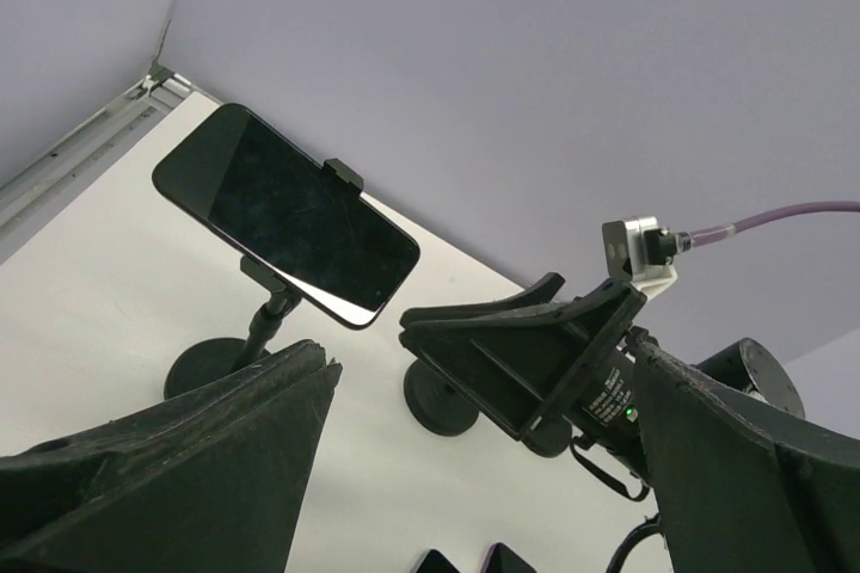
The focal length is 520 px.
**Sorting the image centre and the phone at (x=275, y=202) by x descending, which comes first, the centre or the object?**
the centre

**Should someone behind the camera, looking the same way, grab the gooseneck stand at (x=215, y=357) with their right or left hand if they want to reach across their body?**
right

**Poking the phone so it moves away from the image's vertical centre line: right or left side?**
right

